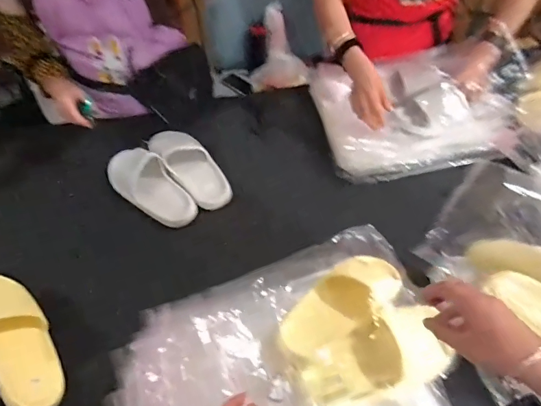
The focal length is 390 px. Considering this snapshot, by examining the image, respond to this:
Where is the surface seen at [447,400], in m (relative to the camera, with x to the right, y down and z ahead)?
(0.258, 0.289, 0.585)

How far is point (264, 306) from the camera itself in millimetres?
642

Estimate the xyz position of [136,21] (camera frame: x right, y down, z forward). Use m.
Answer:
(-0.288, -0.390, 0.810)

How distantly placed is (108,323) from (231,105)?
62.8 centimetres

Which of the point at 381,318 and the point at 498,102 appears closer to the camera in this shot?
the point at 381,318

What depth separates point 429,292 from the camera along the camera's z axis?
19.30 inches

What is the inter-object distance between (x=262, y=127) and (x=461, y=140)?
0.476m

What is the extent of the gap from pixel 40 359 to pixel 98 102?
61.8cm

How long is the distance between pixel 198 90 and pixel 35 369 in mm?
711

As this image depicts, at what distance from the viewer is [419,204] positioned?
0.996 metres

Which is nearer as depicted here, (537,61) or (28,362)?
(28,362)

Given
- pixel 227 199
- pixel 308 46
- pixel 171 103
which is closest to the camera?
pixel 227 199

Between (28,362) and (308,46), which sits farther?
(308,46)

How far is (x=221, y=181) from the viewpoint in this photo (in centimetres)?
84.7

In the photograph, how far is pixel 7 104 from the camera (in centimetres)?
96.7

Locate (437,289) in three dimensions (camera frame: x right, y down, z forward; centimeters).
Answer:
(20.0, 10.4, 48.1)

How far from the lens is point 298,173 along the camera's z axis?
1066mm

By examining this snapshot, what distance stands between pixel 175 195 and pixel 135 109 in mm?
304

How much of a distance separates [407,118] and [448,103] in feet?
0.279

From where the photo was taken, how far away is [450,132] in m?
0.863

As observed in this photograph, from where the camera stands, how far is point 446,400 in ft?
1.914

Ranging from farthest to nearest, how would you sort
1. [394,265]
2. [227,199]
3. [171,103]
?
[171,103] → [227,199] → [394,265]

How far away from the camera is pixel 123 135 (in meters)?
0.980
